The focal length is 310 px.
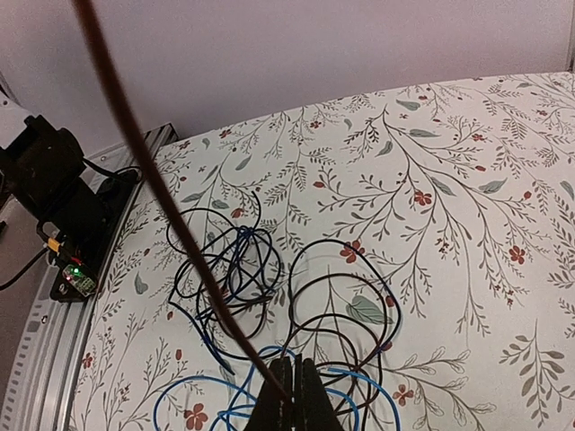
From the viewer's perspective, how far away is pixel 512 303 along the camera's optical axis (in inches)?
6.20

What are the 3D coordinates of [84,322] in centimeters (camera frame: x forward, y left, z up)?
(24.4, 20.3, -10.8)

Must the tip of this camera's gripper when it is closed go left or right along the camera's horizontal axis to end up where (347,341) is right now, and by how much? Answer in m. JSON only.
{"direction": "right", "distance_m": 0.035}

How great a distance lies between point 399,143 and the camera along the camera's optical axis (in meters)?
0.29

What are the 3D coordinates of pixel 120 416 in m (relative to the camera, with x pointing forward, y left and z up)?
(0.175, 0.129, -0.155)

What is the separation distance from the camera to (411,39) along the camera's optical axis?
0.36 metres

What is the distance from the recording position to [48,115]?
1.477 ft

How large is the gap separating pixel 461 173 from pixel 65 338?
41.3cm

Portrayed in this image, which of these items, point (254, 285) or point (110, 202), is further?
point (110, 202)

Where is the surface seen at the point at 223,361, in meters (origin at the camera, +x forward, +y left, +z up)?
(0.191, 0.045, -0.102)

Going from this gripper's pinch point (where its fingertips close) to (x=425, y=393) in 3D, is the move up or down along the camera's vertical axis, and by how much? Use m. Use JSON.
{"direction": "down", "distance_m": 0.051}

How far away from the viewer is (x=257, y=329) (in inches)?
7.81

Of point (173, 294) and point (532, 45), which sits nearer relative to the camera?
point (173, 294)

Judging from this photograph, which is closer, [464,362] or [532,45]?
[464,362]

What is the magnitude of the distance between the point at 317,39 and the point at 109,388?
462 millimetres

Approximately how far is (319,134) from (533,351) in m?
0.29

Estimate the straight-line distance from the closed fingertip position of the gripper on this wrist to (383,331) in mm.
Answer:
104

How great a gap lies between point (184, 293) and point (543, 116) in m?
0.42

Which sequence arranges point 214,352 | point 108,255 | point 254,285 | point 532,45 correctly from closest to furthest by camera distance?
point 214,352
point 254,285
point 108,255
point 532,45

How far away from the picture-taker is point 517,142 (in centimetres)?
24.3

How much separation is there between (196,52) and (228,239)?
0.961 ft

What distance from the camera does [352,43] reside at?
375mm

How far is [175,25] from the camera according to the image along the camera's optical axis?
35.2cm

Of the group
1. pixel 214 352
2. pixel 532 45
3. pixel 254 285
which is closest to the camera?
pixel 214 352

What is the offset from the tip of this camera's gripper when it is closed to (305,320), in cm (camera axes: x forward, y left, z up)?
(10.4, -1.0, -1.9)

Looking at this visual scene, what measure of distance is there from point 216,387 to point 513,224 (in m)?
0.25

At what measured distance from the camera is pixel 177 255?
0.27m
